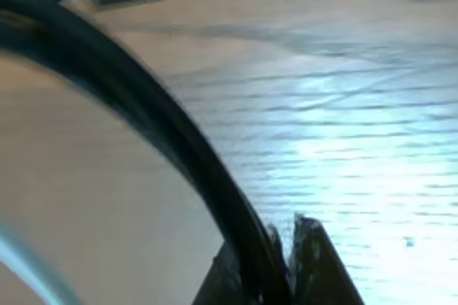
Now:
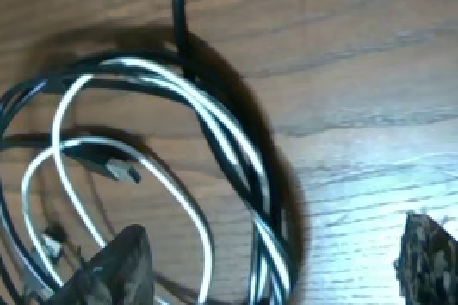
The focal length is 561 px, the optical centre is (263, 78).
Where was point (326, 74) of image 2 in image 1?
out of view
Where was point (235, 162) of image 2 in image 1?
moved
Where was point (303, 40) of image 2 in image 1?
out of view
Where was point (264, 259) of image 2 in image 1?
moved
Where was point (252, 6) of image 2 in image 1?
out of view
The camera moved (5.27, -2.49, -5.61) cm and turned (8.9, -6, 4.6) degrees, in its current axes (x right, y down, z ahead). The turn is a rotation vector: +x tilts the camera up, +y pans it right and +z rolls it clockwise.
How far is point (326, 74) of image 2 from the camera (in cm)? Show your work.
Match in image 1: out of view, so can't triangulate
Depth ≈ 21.6 cm
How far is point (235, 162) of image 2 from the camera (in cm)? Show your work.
Match in image 1: it moved, so can't triangulate
Depth ≈ 23.1 cm
